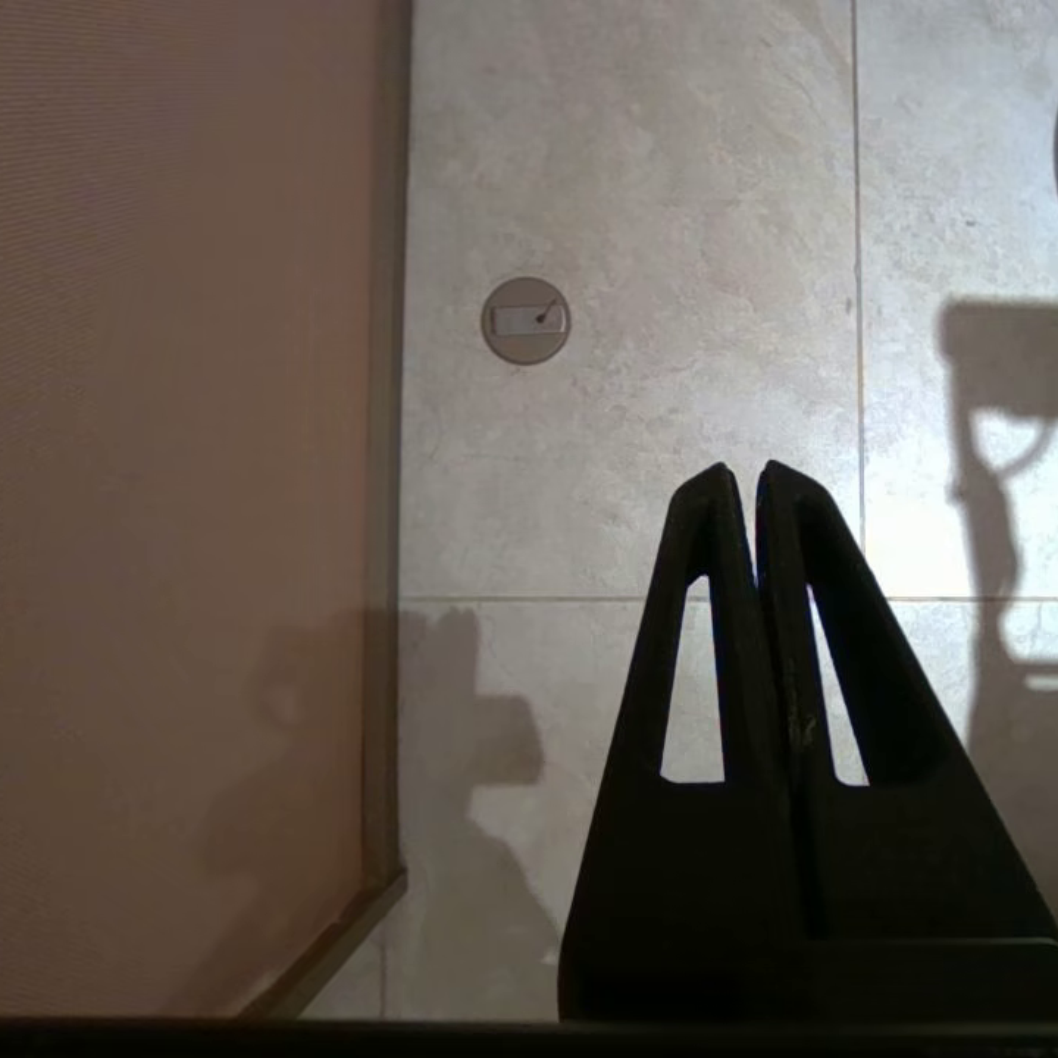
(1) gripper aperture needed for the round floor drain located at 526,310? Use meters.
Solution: 0.058m
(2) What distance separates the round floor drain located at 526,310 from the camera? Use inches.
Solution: 24.8in
